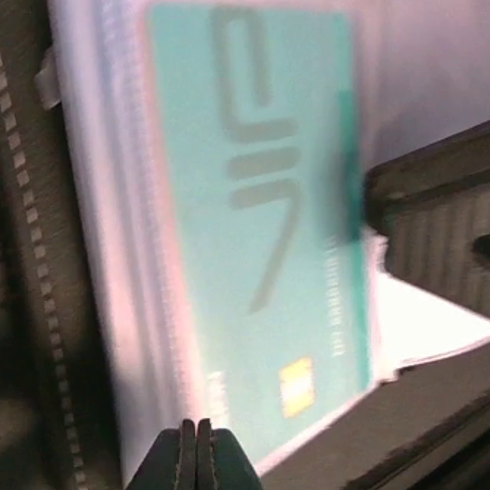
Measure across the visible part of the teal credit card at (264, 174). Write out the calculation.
Physical size ≈ 8.6 cm
Edge pixels: (247, 6), (292, 447)
Apparent size = √((292 − 247)² + (447 − 6)²) = 443 px
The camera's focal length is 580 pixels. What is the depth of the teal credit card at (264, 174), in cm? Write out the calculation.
Distance from the camera = focal length × physical size / apparent size = 580 × 8.6 / 443 = 11.3 cm
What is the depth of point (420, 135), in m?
0.138
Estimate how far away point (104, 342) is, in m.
0.099
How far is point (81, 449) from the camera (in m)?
0.101
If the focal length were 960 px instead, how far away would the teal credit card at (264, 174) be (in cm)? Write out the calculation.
Distance from the camera = focal length × physical size / apparent size = 960 × 8.6 / 443 = 18.6 cm
